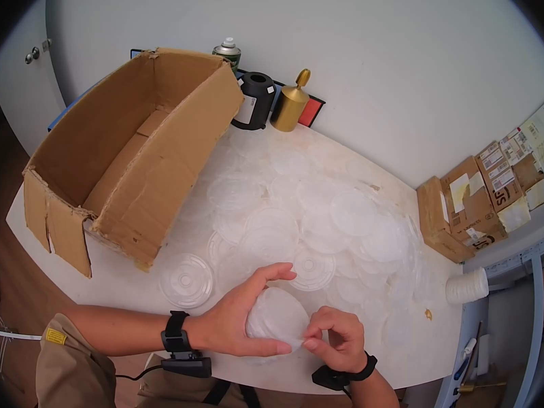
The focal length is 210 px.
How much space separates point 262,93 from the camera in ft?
1.28

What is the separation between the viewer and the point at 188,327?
21.6 cm

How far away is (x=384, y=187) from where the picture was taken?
0.53 m

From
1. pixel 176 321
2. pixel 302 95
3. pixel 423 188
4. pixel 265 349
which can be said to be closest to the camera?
pixel 265 349

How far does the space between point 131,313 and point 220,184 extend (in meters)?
0.25

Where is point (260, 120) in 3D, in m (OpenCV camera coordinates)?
(-0.027, -0.194, 0.462)

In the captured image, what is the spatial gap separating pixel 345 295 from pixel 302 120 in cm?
43.8

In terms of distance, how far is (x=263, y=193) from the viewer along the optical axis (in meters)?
0.34

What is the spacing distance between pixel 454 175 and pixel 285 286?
59.5 cm

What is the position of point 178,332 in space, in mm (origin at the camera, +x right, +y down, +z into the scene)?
(-116, 156, 204)

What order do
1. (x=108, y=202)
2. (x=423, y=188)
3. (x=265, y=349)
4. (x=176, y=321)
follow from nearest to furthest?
(x=108, y=202)
(x=265, y=349)
(x=176, y=321)
(x=423, y=188)

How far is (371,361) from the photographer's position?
8.95 inches

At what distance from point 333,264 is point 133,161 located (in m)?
0.31

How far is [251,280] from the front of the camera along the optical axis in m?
0.24

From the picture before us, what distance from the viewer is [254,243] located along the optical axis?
29.5cm

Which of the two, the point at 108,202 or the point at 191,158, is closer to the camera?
the point at 108,202

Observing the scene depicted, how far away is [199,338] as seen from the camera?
0.20 metres

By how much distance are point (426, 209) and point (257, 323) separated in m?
0.57

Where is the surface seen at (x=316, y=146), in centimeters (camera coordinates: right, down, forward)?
(11.4, -14.7, 51.3)

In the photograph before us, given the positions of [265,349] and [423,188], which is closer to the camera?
[265,349]

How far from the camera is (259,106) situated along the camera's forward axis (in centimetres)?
41.6

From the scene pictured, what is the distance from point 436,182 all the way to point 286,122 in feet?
1.60

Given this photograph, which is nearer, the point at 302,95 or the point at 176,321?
the point at 176,321
